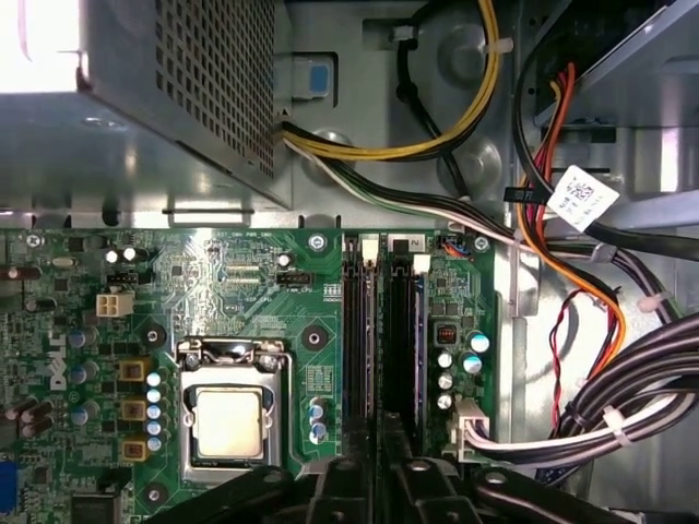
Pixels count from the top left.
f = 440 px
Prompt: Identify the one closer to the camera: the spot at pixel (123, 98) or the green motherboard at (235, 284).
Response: the spot at pixel (123, 98)

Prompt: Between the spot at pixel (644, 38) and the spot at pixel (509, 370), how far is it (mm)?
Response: ~136 mm

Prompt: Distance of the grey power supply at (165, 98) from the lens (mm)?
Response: ~76 mm

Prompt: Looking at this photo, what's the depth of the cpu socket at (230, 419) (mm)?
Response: ~192 mm

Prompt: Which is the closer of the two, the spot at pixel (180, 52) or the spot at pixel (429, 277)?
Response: the spot at pixel (180, 52)

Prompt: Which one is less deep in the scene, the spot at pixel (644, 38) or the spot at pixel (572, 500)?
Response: the spot at pixel (572, 500)

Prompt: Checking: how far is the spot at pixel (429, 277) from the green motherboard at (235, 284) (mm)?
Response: ~87 mm

